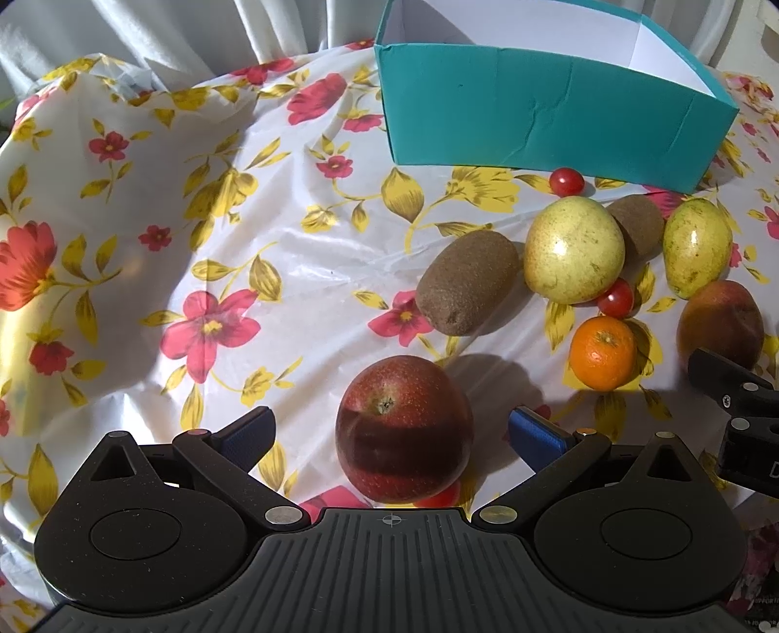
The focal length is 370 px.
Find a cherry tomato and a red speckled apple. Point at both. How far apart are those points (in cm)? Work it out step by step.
Cherry tomato: pixel (566, 181), depth: about 23.1 cm
Red speckled apple: pixel (404, 422), depth: about 14.0 cm
Difference in the image plane: about 18.9 cm
Depth difference = 23.1 - 14.0 = 9.1 cm
Distance = sqrt(difference in the image plane^2 + depth difference^2) = sqrt(18.9^2 + 9.1^2) = 21.0 cm
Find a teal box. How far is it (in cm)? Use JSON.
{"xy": [585, 86], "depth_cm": 17.6}
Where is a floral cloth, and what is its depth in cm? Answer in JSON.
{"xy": [220, 247], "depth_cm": 26.0}
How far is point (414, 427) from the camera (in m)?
0.139
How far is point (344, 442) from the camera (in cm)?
14.9
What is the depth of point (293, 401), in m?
0.206
